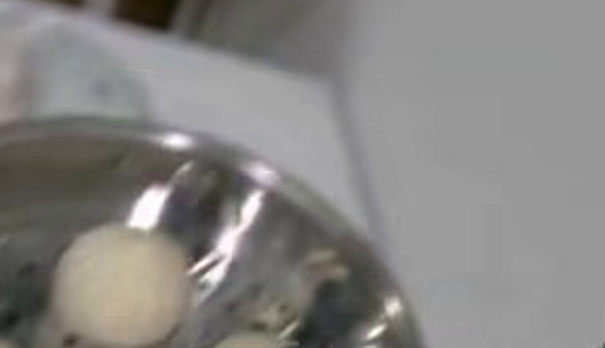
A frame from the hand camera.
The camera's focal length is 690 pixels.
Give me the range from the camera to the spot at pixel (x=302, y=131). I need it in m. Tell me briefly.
About 0.849 m from the camera.

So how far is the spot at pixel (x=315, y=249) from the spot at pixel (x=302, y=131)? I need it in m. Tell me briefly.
Around 0.402 m.

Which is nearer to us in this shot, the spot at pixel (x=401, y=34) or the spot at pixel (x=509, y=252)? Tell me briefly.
Going with the spot at pixel (x=509, y=252).

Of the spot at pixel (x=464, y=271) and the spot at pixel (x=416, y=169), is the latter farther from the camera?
yes

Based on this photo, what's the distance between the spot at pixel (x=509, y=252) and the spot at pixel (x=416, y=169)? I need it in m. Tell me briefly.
~0.208 m

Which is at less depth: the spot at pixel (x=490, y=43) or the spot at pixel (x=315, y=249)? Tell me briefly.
The spot at pixel (x=315, y=249) is nearer.

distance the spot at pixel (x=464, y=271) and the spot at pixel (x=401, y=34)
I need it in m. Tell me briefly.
Looks like 0.352 m.

